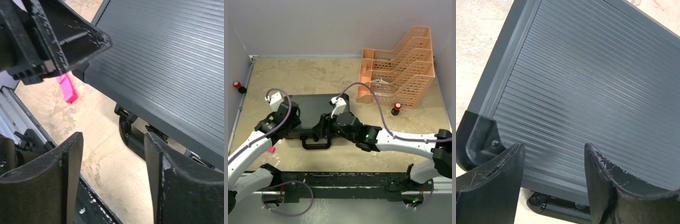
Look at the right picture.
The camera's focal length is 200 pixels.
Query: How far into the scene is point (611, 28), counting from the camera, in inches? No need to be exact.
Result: Roughly 8 inches
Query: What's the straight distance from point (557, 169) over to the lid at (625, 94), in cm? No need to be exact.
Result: Roughly 10 centimetres
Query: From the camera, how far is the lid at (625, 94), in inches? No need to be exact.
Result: Roughly 8 inches
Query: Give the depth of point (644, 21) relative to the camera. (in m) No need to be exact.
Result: Roughly 0.20 metres
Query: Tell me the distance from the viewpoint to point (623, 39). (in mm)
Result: Roughly 197 millimetres
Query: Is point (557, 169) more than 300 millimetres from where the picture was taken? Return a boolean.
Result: False
